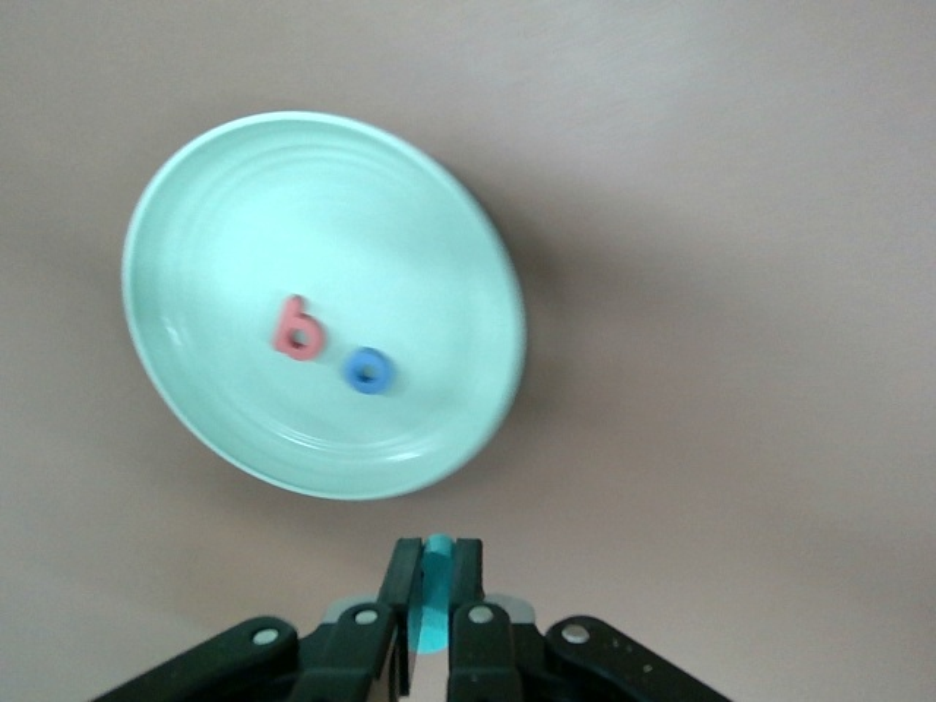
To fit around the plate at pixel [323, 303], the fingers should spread 7.8 in.
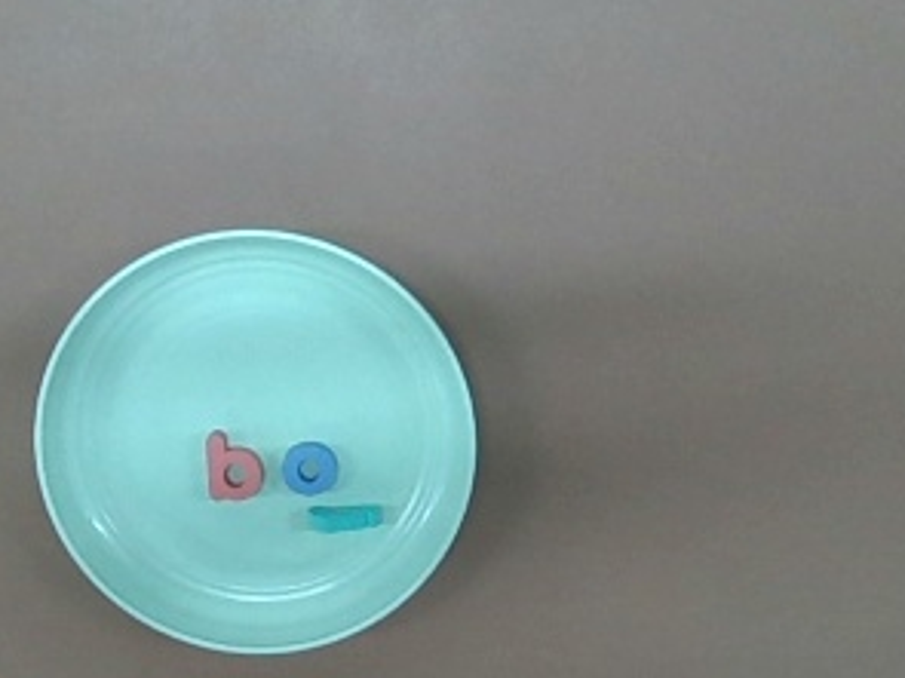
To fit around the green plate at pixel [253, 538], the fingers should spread 7.8 in.
